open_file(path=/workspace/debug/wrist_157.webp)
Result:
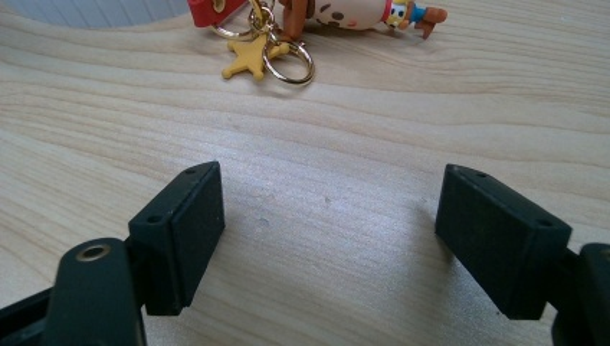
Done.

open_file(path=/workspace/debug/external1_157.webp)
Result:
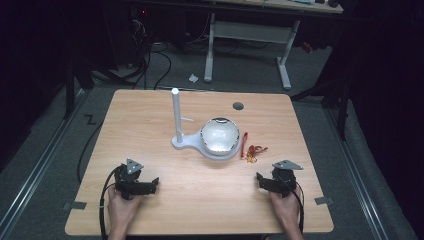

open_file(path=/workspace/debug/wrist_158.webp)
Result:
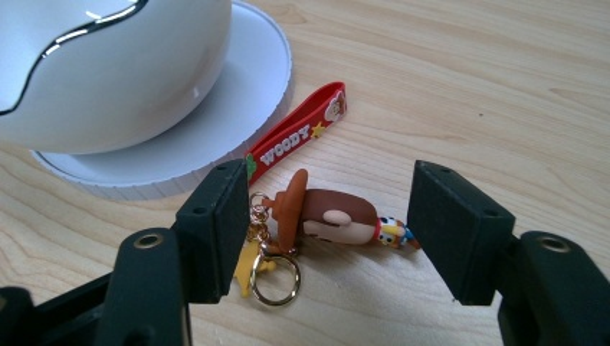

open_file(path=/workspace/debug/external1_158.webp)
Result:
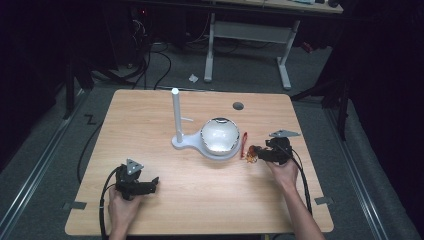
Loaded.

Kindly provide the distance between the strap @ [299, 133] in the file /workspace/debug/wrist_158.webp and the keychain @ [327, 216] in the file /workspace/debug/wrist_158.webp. About 60 millimetres, straight-line.
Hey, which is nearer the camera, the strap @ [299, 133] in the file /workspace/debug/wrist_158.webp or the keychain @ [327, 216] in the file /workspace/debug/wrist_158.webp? The keychain is nearer the lens.
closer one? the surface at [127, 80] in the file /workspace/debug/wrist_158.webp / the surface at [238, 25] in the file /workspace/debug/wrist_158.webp It looks like the surface at [127, 80] in the file /workspace/debug/wrist_158.webp is nearer.
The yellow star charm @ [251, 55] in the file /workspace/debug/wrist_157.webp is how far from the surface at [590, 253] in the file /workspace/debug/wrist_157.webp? Roughly 125 millimetres.
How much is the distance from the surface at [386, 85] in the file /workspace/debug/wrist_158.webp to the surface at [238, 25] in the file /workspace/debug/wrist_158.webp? Approximately 111 millimetres.
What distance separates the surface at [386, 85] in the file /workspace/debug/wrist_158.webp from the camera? Around 201 millimetres.
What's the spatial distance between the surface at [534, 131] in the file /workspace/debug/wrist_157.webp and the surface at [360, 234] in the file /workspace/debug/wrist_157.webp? ~83 millimetres
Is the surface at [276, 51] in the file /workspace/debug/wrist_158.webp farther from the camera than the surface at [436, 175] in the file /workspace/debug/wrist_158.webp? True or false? True
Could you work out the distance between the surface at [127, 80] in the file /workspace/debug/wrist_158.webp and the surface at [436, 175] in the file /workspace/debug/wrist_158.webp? Close to 109 millimetres.
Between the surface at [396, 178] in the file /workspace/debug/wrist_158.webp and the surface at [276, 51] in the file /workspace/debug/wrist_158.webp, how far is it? Approximately 111 millimetres.
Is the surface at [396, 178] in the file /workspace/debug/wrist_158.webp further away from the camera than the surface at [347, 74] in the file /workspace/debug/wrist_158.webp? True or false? False
